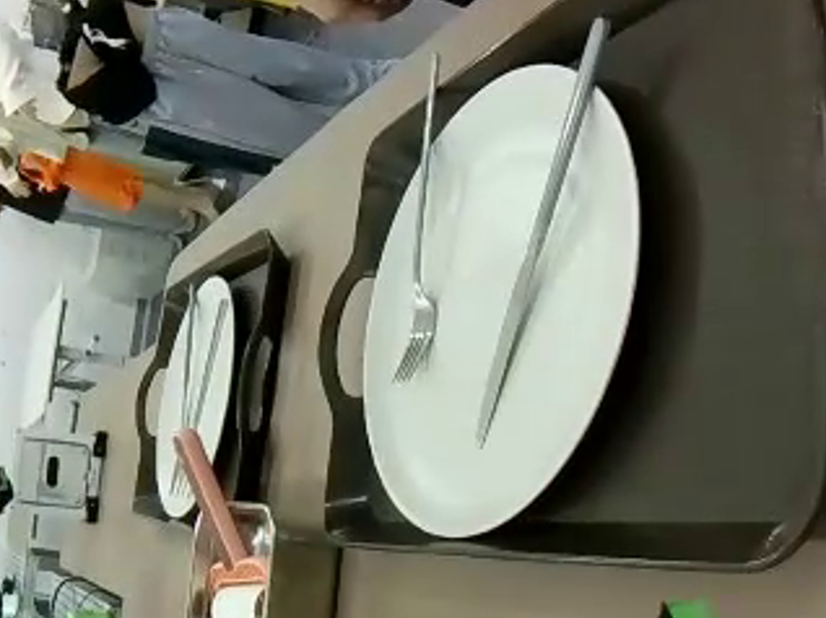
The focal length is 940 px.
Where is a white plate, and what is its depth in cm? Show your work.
Location: (455, 489)
Endpoints: (438, 532), (565, 69)
Apparent size = sqrt((565 - 438)**2 + (532 - 69)**2) = 480 px
Actual size ~ 25.9 cm
Distance = focal length * actual size / apparent size = 940 * 25.9 / 480 = 50.7 cm
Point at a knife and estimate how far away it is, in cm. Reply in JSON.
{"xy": [601, 27], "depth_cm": 44.4}
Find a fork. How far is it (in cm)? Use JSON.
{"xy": [422, 328], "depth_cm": 57.2}
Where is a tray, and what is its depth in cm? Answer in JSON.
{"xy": [700, 471], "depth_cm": 36.8}
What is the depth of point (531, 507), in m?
0.453
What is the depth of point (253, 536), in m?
0.694
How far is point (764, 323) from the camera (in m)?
0.349
